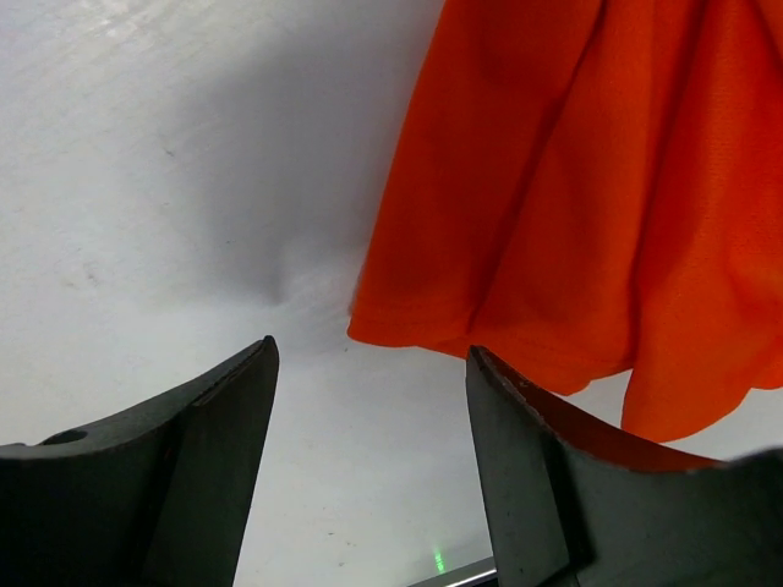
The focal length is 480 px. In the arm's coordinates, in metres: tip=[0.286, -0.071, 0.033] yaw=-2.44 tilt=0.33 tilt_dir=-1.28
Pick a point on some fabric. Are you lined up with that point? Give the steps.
Fabric: at (580, 219)
Spot straight below the gripper: (366, 321)
Offset right in the image ≈ 0.060 m
Offset up in the image ≈ 0.041 m
Image right, in the arm's axes = (cos(yaw), sin(yaw)) = (cos(-2.44), sin(-2.44)) = (-0.764, -0.645)
Image up, in the arm's axes = (-sin(yaw), cos(yaw)) = (0.645, -0.764)
Move = offset right · image right + offset up · image up = 0.060 · (-0.764, -0.645) + 0.041 · (0.645, -0.764) = (-0.019, -0.070) m
Goal = tip + move = (0.286, -0.071) + (-0.019, -0.070) = (0.267, -0.141) m
Length of the move = √((-0.019)² + (-0.070)²) = 0.073 m
Lined up (within 0.02 m)? 0.073 ≥ 0.02, so no
